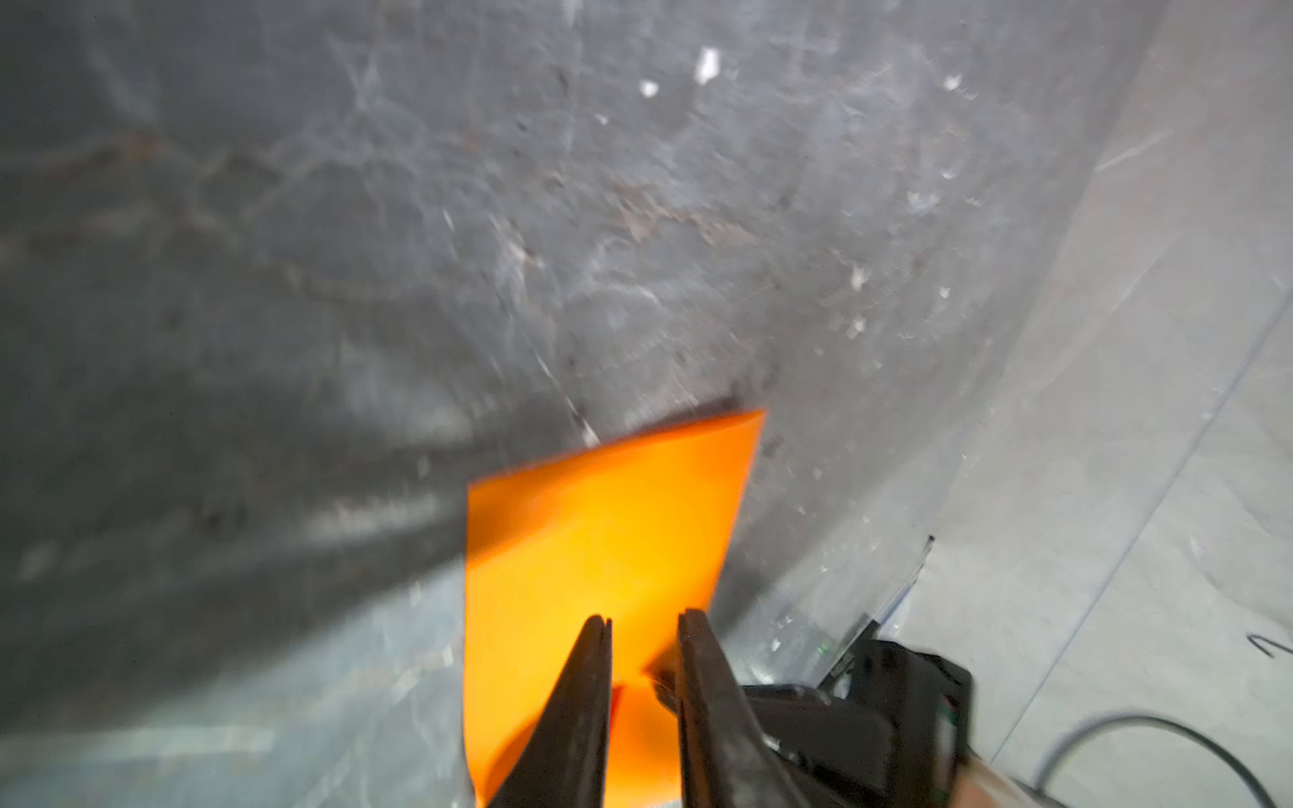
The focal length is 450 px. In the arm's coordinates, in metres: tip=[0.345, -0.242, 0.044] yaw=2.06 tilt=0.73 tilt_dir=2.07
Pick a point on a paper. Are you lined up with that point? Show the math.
Paper: at (601, 532)
Spot straight below the gripper: (561, 559)
Error right in the picture ≈ 0.012 m
Error up in the picture ≈ 0.001 m
Picture right, in the arm's axes = (cos(yaw), sin(yaw)) = (cos(2.06), sin(2.06)) = (-0.470, 0.883)
Picture up, in the arm's axes = (-sin(yaw), cos(yaw)) = (-0.883, -0.470)
Move = error right * picture right + error up * picture up = 0.012 * (-0.470, 0.883) + 0.001 * (-0.883, -0.470) = (-0.007, 0.010) m
New position = tip + move = (0.345, -0.242) + (-0.007, 0.010) = (0.338, -0.232) m
Distance to move = sqrt((-0.007)^2 + 0.010^2) = 0.012 m
Lined up (within 0.02 m)? 0.012 < 0.02, so yes
